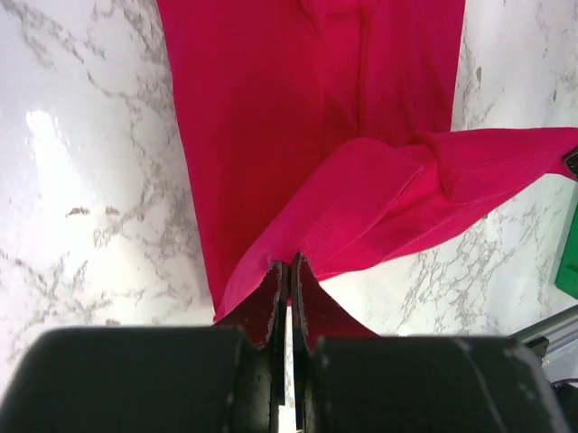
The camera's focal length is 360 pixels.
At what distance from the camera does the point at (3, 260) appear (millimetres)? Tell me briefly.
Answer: 221 mm from the camera.
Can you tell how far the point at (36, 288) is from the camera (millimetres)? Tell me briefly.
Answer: Looks like 235 mm.
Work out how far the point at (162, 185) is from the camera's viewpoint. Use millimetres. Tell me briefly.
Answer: Somewhere near 246 mm.
